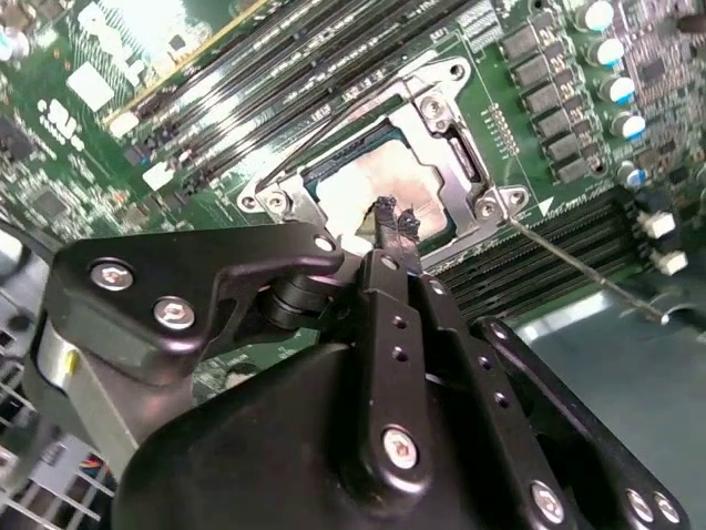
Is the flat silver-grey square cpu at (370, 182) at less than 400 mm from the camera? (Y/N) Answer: Y
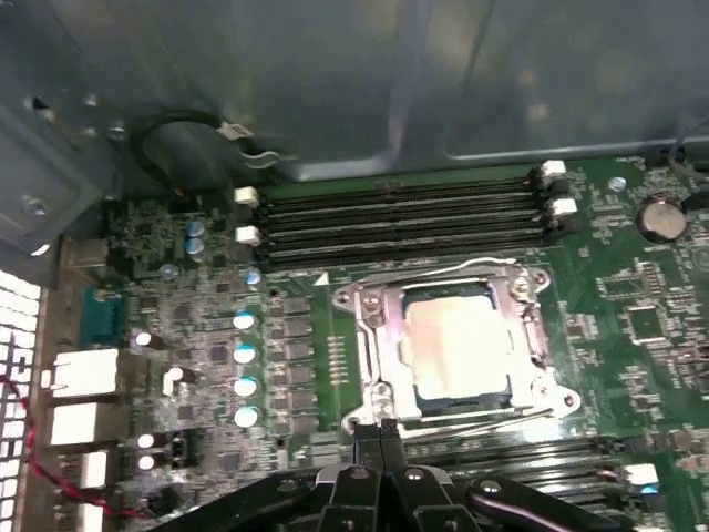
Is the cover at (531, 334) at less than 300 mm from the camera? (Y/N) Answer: Y
